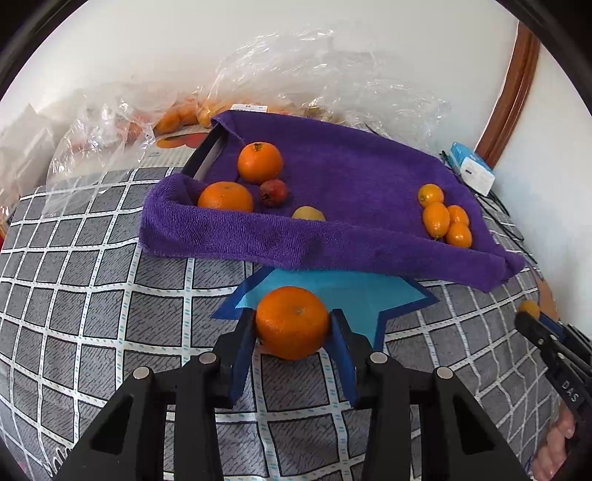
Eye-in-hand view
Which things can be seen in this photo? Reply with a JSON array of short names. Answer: ["oranges", "small orange fruits", "small reddish fruit", "yellowish fruit", "purple towel", "checked tablecloth", "blue star shape", "clear plastic bags", "black gripper fingers", "blue and white packet", "hand"]
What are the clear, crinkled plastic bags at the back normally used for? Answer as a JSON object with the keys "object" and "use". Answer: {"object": "plastic bags", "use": "holding and carrying things such as fruit"}
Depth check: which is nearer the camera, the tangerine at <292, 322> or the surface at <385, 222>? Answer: Between the surface at <385, 222> and the tangerine at <292, 322>, the nearer to the camera turns out to be the tangerine at <292, 322>.
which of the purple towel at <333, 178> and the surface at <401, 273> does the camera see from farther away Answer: From the camera's viewpoint, the farther of the purple towel at <333, 178> and the surface at <401, 273> is the purple towel at <333, 178>.
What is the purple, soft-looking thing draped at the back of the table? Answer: It is a purple towel.
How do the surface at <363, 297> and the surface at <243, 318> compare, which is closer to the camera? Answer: Looking at the surface at <363, 297> and the surface at <243, 318>, the camera sits closer to the surface at <243, 318>.
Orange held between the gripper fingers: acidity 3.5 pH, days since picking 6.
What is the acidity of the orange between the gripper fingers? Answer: The orange's acidity is pH 3.5.
